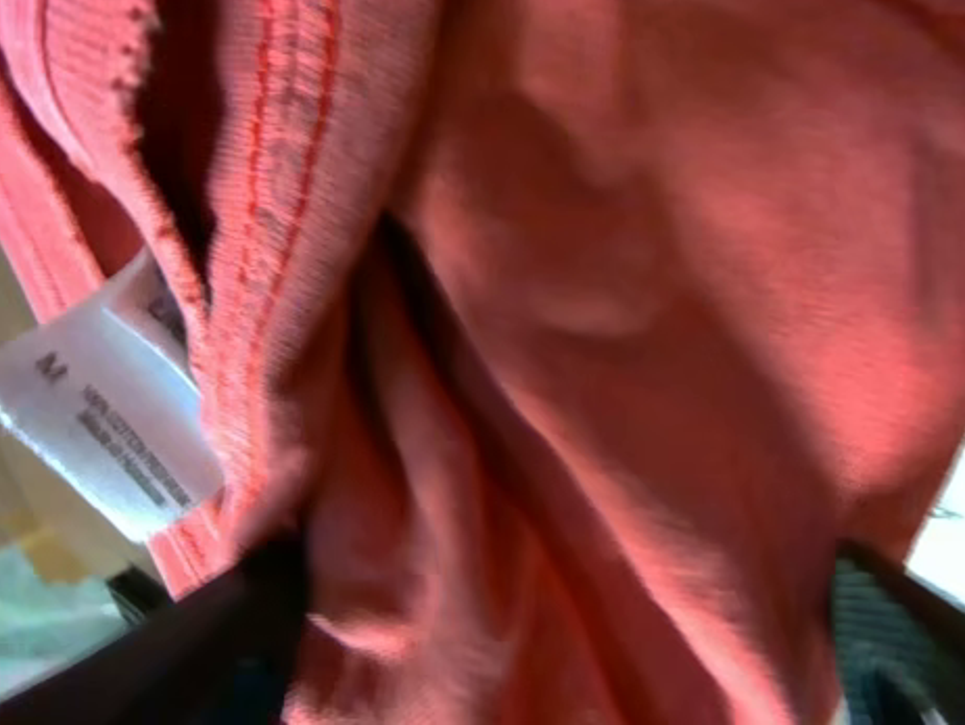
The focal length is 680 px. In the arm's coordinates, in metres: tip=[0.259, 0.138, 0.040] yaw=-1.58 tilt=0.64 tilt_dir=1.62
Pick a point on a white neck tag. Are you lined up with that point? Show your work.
White neck tag: pixel (88, 389)
Going straight down, the gripper lands at: (560, 594)
Gap right in the image ≈ -0.049 m
Gap up in the image ≈ 0.031 m
Image right, in the arm's axes = (cos(yaw), sin(yaw)) = (cos(-1.58), sin(-1.58)) = (-0.009, -1.000)
Image up, in the arm's axes = (-sin(yaw), cos(yaw)) = (1.000, -0.009)
Move = gap right × image right + gap up × image up = -0.049 × (-0.009, -1.000) + 0.031 × (1.000, -0.009) = (0.031, 0.049) m
Target = tip + move = (0.259, 0.138) + (0.031, 0.049) = (0.290, 0.187) m
Length of the move = √(0.031² + 0.049²) = 0.058 m
Lined up (within 0.02 m)? 0.058 ≥ 0.02, so no
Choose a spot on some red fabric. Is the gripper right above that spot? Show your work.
Red fabric: pixel (598, 383)
Going straight down, the gripper lands at: (560, 594)
Gap right in the image ≈ 0.001 m
Gap up in the image ≈ 0.031 m
Image right, in the arm's axes = (cos(yaw), sin(yaw)) = (cos(-1.58), sin(-1.58)) = (-0.009, -1.000)
Image up, in the arm's axes = (-sin(yaw), cos(yaw)) = (1.000, -0.009)
Move = gap right × image right + gap up × image up = 0.001 × (-0.009, -1.000) + 0.031 × (1.000, -0.009) = (0.031, -0.001) m
Target = tip + move = (0.259, 0.138) + (0.031, -0.001) = (0.290, 0.137) m
Length of the move = √(0.031² + (-0.001)²) = 0.031 m
Lined up (within 0.02 m)? 0.031 ≥ 0.02, so no
